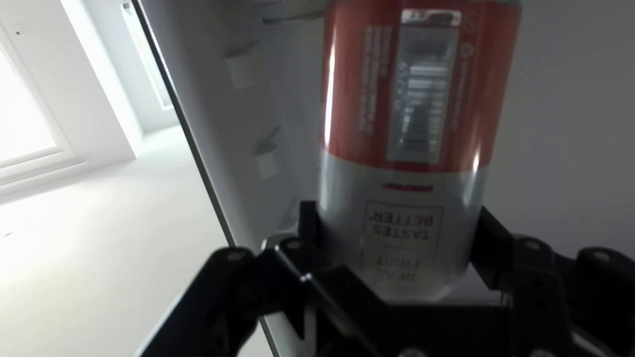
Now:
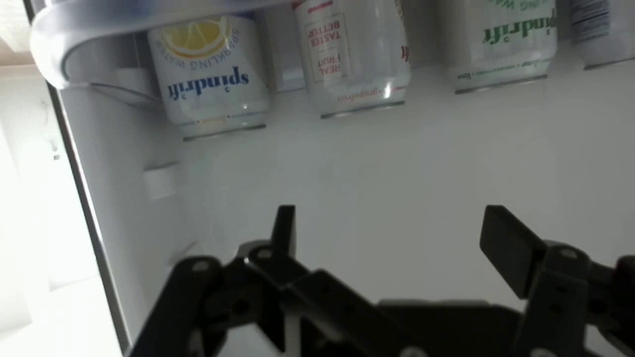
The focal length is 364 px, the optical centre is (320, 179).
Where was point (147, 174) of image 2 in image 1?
[227, 61]
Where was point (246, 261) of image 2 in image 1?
on the gripper
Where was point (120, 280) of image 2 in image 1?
[213, 174]
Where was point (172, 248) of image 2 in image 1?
[257, 137]
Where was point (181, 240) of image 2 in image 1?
[265, 128]
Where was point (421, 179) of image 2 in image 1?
[547, 68]
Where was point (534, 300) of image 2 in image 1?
on the gripper
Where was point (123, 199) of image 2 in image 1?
[207, 92]
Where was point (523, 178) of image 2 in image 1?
out of view
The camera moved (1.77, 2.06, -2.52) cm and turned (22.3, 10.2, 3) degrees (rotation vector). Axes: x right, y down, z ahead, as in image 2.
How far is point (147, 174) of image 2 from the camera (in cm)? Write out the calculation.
Match in image 1: (227, 61)
Lens distortion: small
Corrected for the turn = (227, 61) rotated by (-22.3, -10.2, -3) degrees = (157, 211)
Parallax in y = 211 − 174 = 37 px
Pixels from centre = 211 − 179 = 32 px
Depth = (focal length × move down − pixels from centre × move ahead) / parallax = (364 × 2.06 − 32 × (-2.52)) / 37 = (749.84 − (-80.64)) / 37 = 830.48 / 37 = 22.4 cm
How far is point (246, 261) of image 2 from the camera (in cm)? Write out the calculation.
Match in image 1: it moves with the camera, so can't triangulate
Estimated depth ≈ 11.4 cm
